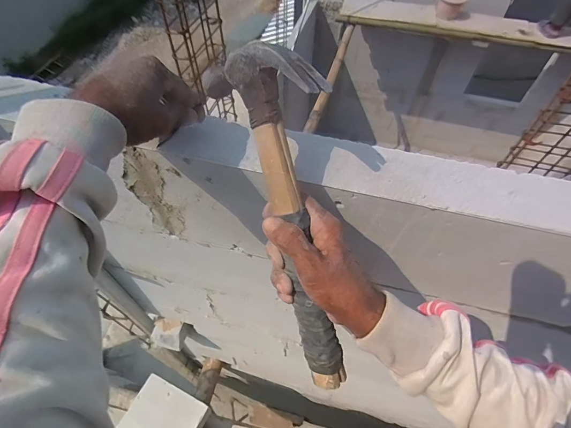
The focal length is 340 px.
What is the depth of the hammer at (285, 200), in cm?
31.6
